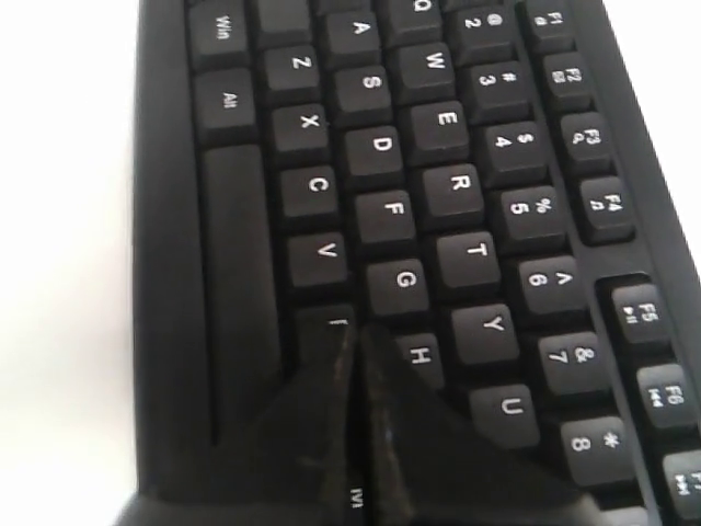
How far back from the lens is pixel <246, 78>? Use centimeters. Tell me briefly.
Looks like 15.5 centimetres.
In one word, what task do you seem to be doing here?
Typing
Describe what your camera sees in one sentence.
A black computer keyboard with white lettering lies turned sideways on a white surface, with dark, blurry gripper fingers over its lower part.
Say whether pixel <484, 343> sits closer to the lens than pixel <237, 448> does. True or false?
False
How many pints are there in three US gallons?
There are 24 US pints in three US gallons.
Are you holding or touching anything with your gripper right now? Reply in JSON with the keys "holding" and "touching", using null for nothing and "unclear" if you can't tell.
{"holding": null, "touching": "unclear"}
